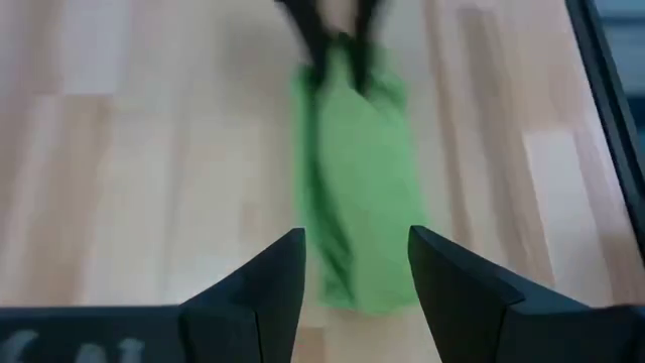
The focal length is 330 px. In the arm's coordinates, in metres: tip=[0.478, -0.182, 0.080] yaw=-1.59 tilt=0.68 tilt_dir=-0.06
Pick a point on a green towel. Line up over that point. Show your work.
Green towel: pixel (359, 198)
Spot straight below the gripper: (338, 264)
Error right in the picture ≈ 0.012 m
Error up in the picture ≈ 0.039 m
Picture right, in the arm's axes = (cos(yaw), sin(yaw)) = (cos(-1.59), sin(-1.59)) = (-0.019, -1.000)
Picture up, in the arm's axes = (-sin(yaw), cos(yaw)) = (1.000, -0.019)
Move = error right × picture right + error up × picture up = 0.012 × (-0.019, -1.000) + 0.039 × (1.000, -0.019) = (0.039, -0.013) m
New position = tip + move = (0.478, -0.182) + (0.039, -0.013) = (0.517, -0.195) m
Length of the move = √(0.039² + (-0.013)²) = 0.041 m
Already lined up (within 0.02 m)? 0.041 ≥ 0.02, so no
